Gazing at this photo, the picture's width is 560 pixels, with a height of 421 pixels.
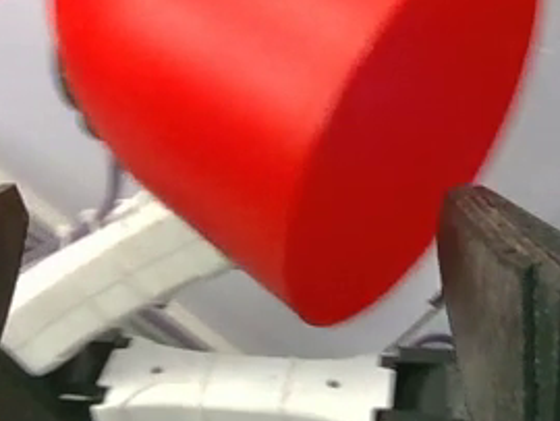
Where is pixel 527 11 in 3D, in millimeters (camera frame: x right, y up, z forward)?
(52, 42, 167)

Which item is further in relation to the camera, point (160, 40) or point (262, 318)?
point (262, 318)

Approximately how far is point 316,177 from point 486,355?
40 mm

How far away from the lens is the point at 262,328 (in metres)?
0.894

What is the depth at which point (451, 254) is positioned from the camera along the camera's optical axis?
5.36 inches

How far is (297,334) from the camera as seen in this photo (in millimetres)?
894

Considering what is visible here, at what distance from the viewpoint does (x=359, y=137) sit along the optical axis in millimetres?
142

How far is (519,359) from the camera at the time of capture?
104mm

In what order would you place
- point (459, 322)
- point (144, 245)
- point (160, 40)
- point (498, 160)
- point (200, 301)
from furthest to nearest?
point (200, 301), point (498, 160), point (144, 245), point (160, 40), point (459, 322)

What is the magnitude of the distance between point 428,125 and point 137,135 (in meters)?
0.058

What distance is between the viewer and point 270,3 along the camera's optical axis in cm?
14.3

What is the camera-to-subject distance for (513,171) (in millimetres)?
789

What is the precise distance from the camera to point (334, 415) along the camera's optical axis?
523 mm

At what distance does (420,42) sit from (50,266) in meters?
0.408

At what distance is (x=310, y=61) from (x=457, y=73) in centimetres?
3.8

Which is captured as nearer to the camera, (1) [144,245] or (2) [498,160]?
(1) [144,245]

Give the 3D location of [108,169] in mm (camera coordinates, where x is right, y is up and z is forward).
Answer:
(-162, 40, 773)

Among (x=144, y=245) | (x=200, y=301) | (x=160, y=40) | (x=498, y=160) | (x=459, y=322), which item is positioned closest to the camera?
(x=459, y=322)

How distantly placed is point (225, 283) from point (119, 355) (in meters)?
0.294

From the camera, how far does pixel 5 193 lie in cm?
13.7

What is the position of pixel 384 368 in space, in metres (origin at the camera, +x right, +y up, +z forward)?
(0.067, -0.100, 0.542)

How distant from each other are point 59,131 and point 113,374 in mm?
316

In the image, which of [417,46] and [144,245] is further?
[144,245]
